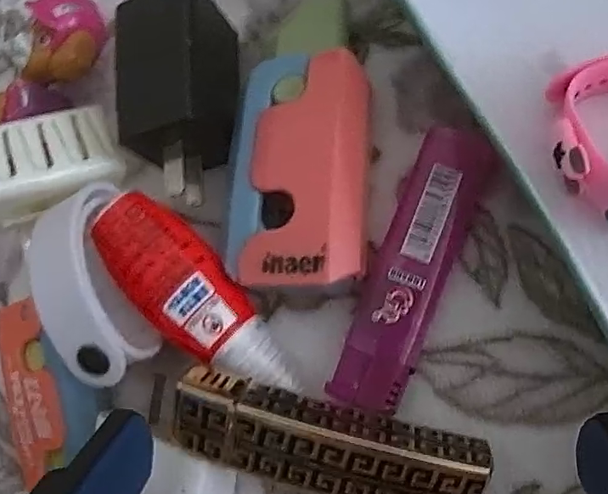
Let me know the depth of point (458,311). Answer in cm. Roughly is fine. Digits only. 14
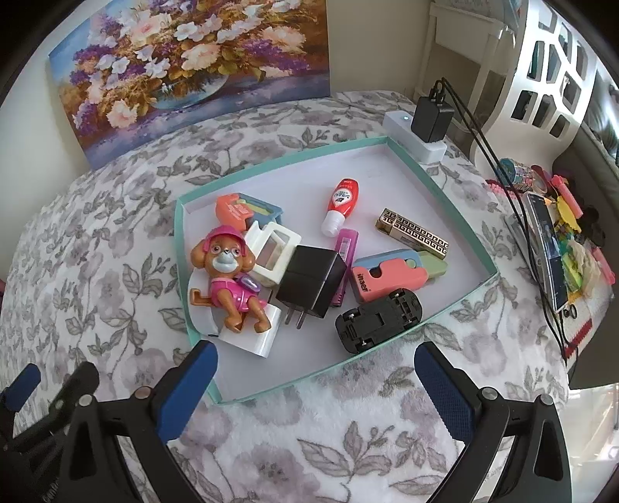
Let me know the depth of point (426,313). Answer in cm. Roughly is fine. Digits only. 21
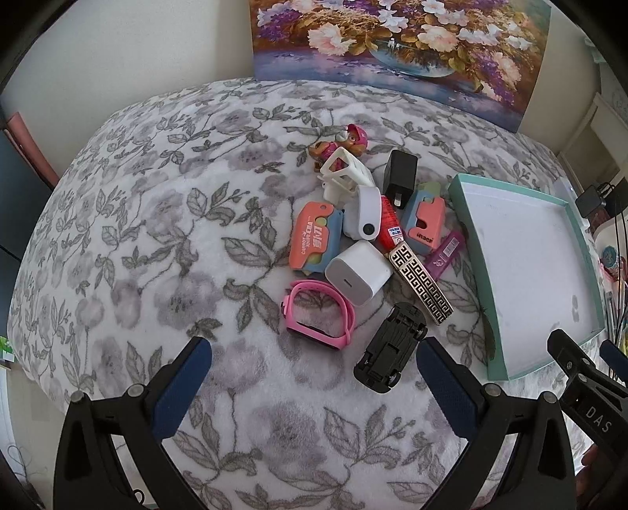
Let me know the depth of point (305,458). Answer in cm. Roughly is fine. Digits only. 16
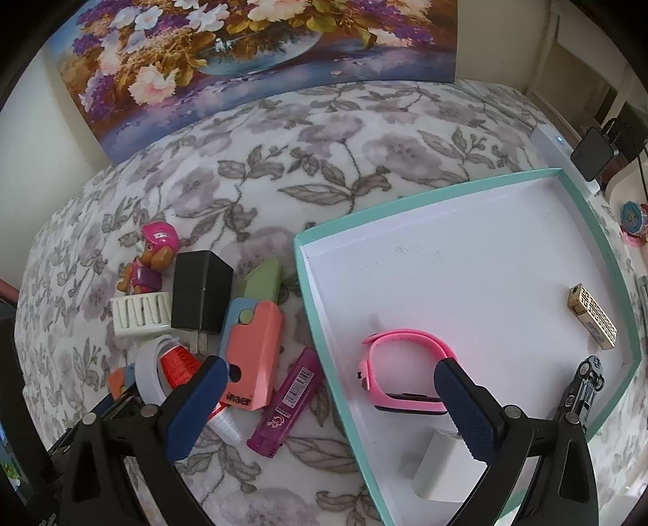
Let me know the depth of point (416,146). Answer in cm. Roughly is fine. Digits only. 21
